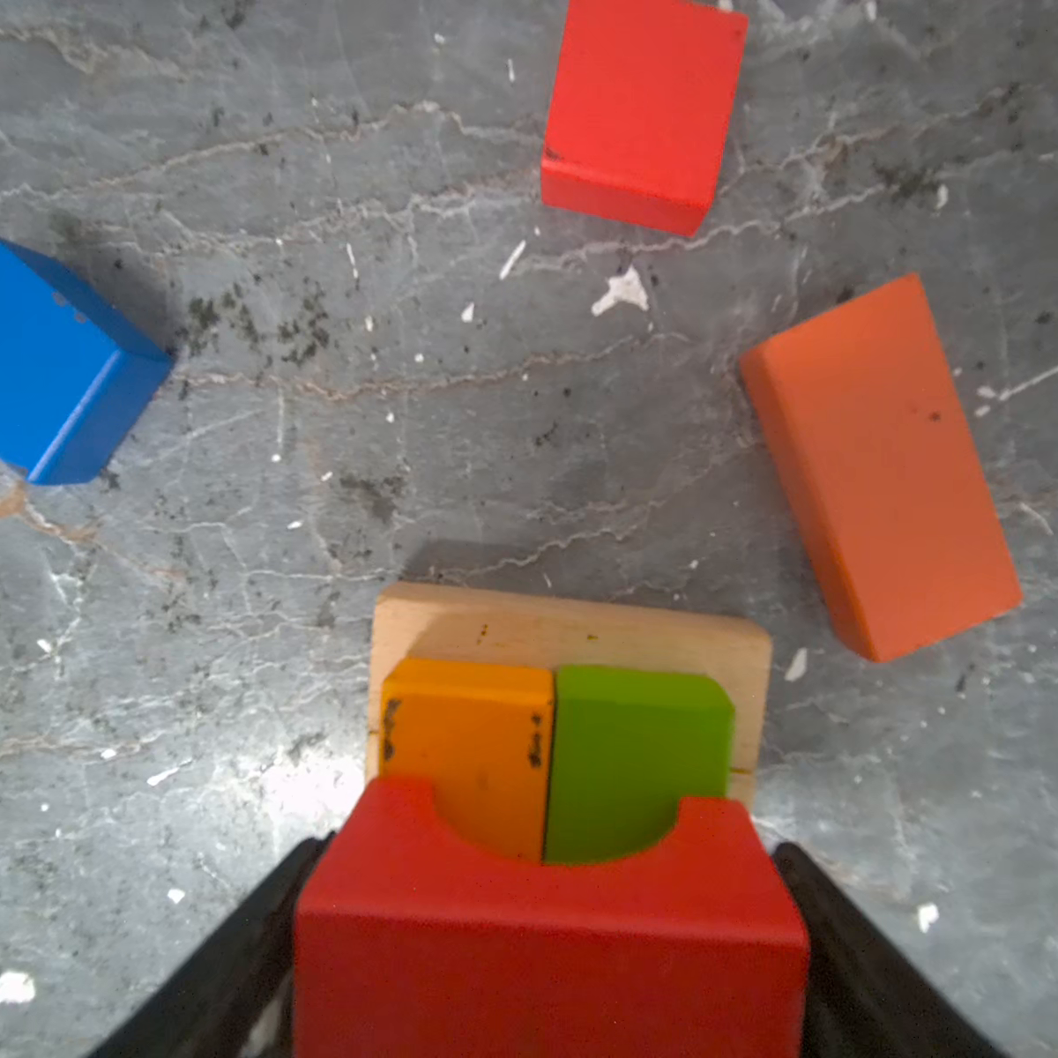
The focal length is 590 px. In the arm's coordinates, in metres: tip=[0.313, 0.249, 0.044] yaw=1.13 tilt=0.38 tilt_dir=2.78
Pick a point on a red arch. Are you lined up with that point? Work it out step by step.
Red arch: at (546, 952)
Where the gripper would land: (543, 869)
Error right in the picture ≈ 0.002 m
Error up in the picture ≈ 0.008 m (measured parallel to the ground, though from here the point appears below the landing spot)
Picture right, in the arm's axes = (cos(yaw), sin(yaw)) = (cos(1.13), sin(1.13)) = (0.427, 0.904)
Picture up, in the arm's axes = (-sin(yaw), cos(yaw)) = (-0.904, 0.427)
Move = error right × picture right + error up × picture up = 0.002 × (0.427, 0.904) + 0.008 × (-0.904, 0.427) = (-0.006, 0.005) m
New position = tip + move = (0.313, 0.249) + (-0.006, 0.005) = (0.307, 0.254) m
Length of the move = √((-0.006)² + 0.005²) = 0.008 m
Lined up (within 0.02 m)? 0.008 < 0.02, so yes
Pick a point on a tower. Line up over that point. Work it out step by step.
Tower: at (565, 631)
Where the gripper would land: (543, 869)
Error right in the picture ≈ 0.004 m
Error up in the picture ≈ 0.032 m
Picture right, in the arm's axes = (cos(yaw), sin(yaw)) = (cos(1.13), sin(1.13)) = (0.427, 0.904)
Picture up, in the arm's axes = (-sin(yaw), cos(yaw)) = (-0.904, 0.427)
Move = error right × picture right + error up × picture up = 0.004 × (0.427, 0.904) + 0.032 × (-0.904, 0.427) = (-0.027, 0.017) m
New position = tip + move = (0.313, 0.249) + (-0.027, 0.017) = (0.286, 0.266) m
Length of the move = √((-0.027)² + 0.017²) = 0.032 m
Lined up before the move (within 0.02 m)? 0.032 ≥ 0.02, so no
